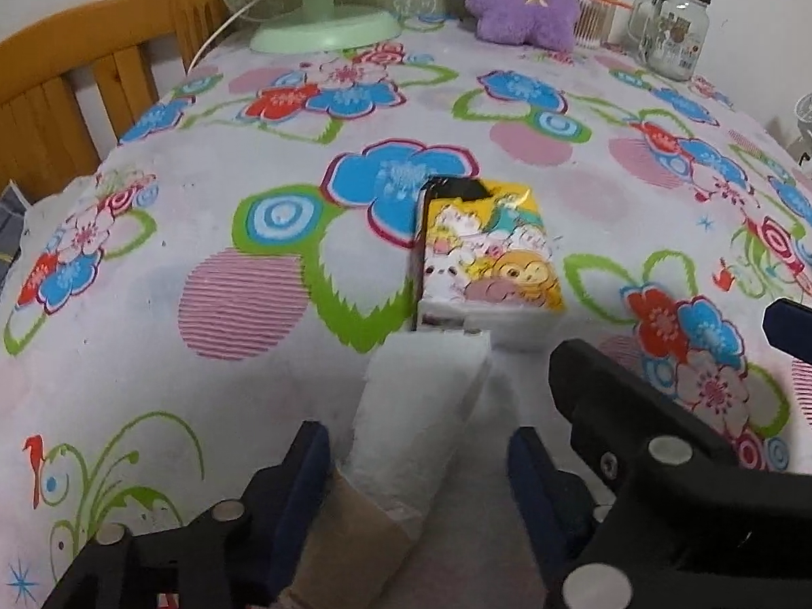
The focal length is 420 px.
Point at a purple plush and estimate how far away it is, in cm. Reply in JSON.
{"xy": [514, 9], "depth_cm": 35.7}
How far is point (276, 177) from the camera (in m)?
0.209
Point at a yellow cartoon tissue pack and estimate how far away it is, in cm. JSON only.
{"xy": [488, 274], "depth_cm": 13.9}
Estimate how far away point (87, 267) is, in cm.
16.7
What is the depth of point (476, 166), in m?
0.221
